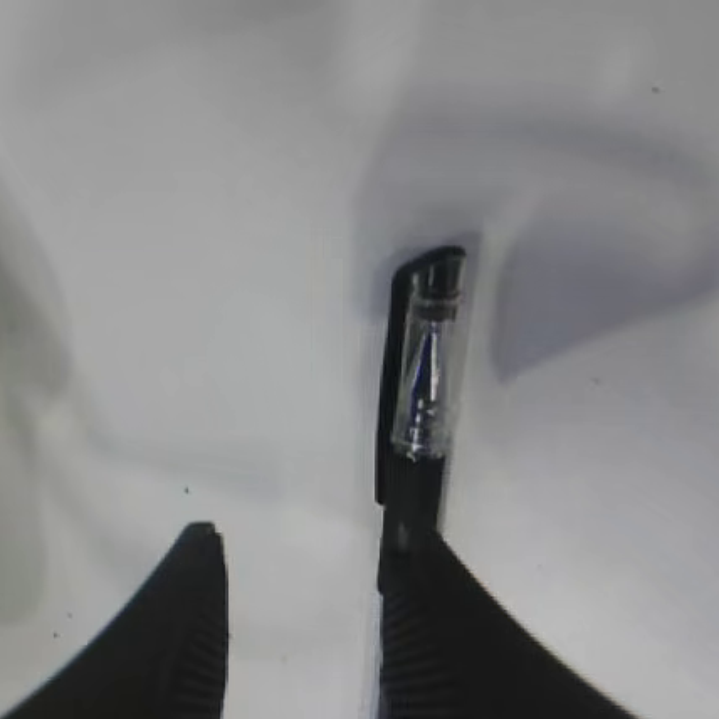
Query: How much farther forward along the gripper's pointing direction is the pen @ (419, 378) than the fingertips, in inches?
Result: Something like 1.3in.
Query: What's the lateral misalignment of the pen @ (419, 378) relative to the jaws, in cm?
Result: About 2.3cm to the right.
